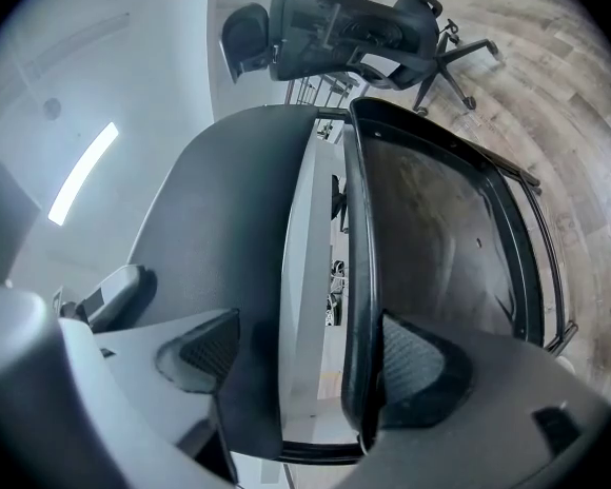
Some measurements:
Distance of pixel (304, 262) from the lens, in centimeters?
Roughly 17.3 centimeters.
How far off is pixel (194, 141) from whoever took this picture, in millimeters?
Roughly 182 millimeters.
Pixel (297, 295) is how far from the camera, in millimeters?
Roughly 162 millimeters.
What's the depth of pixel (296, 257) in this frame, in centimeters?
Roughly 17.4 centimeters.
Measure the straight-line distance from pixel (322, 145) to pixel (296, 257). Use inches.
Roughly 8.3 inches.
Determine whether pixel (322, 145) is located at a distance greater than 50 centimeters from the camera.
No.
